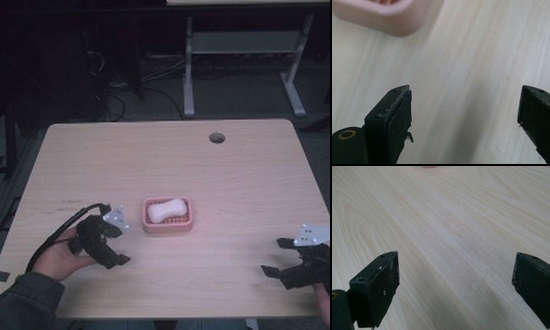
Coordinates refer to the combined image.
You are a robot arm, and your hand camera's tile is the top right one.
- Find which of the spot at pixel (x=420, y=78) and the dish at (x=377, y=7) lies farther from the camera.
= spot at pixel (x=420, y=78)
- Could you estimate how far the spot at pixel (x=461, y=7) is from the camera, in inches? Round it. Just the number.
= 6
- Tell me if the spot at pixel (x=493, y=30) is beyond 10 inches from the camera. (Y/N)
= N.
